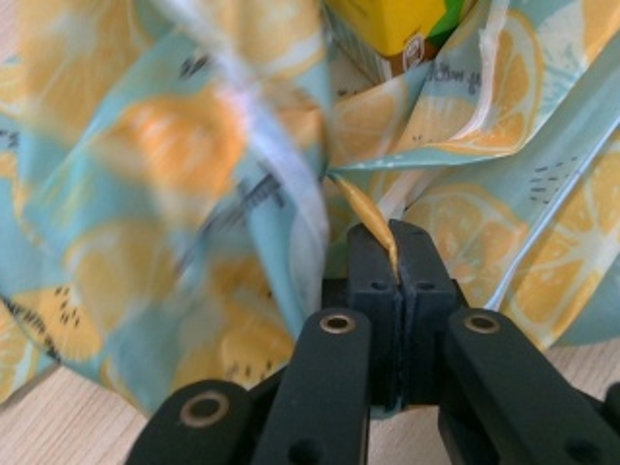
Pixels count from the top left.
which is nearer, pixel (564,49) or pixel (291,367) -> pixel (291,367)
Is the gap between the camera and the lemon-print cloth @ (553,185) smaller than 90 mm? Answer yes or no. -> no
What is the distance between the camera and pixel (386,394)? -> approximately 80 mm
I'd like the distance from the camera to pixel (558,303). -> approximately 95 mm
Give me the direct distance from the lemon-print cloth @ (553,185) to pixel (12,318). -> approximately 171 mm
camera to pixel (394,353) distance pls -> approximately 80 mm
